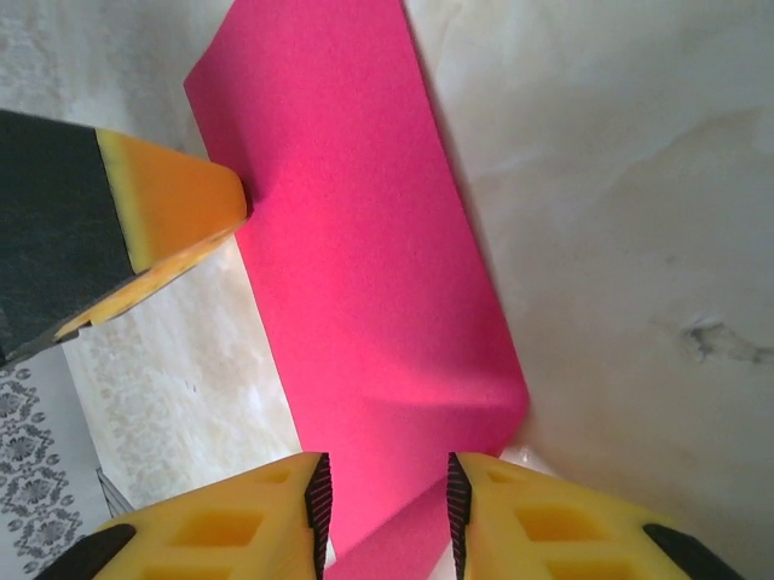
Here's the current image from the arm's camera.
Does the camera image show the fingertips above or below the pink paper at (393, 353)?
below
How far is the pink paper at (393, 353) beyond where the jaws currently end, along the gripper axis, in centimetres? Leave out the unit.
3.2
